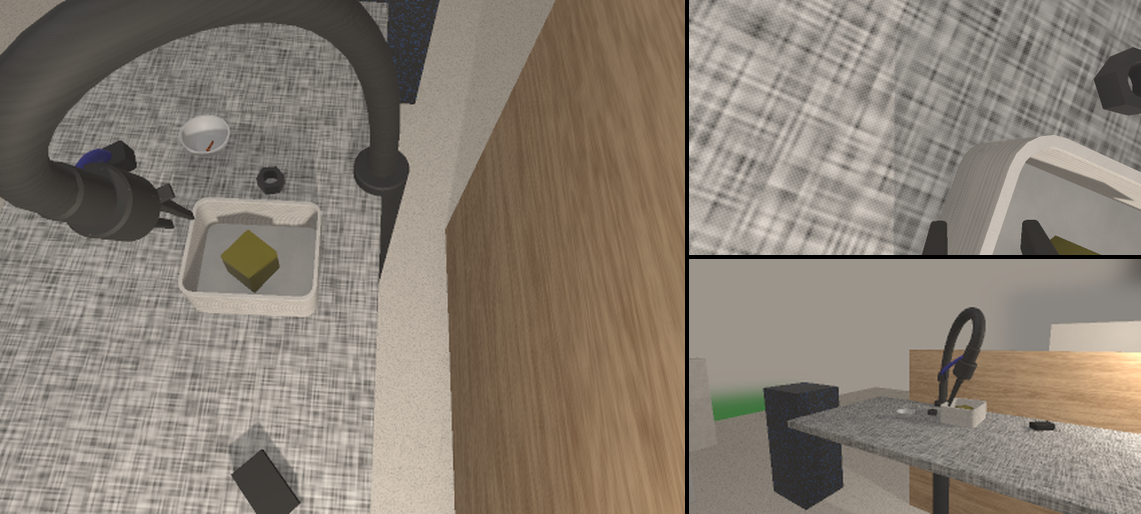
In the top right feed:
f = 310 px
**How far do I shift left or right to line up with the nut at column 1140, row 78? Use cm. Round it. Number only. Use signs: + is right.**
+12

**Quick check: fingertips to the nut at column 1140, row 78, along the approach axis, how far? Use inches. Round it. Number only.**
5

